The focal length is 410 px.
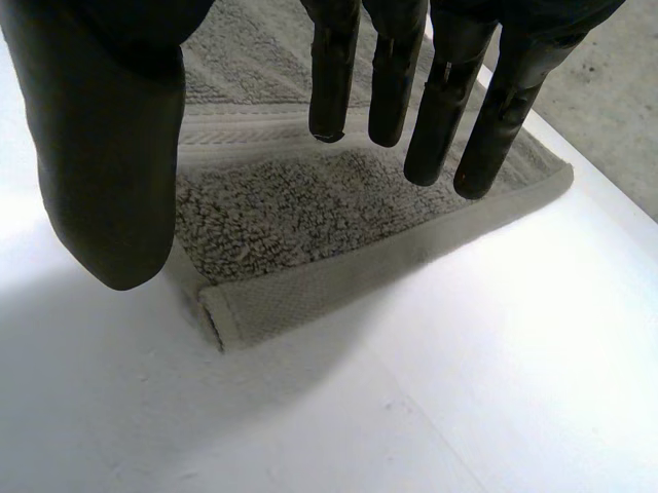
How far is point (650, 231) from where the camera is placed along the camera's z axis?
1.603 ft

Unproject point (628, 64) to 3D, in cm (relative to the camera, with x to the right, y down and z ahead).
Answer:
(36.7, -21.7, 48.5)

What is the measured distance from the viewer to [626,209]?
19.49 inches

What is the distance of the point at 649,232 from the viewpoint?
48.6 centimetres

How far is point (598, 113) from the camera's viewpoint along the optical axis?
0.52 metres

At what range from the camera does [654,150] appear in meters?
0.49

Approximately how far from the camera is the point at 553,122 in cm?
55.1

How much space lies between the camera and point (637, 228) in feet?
1.56

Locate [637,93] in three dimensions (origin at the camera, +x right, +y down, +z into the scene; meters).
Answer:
(0.380, -0.182, 0.488)

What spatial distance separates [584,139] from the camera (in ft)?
1.76

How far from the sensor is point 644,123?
1.618ft
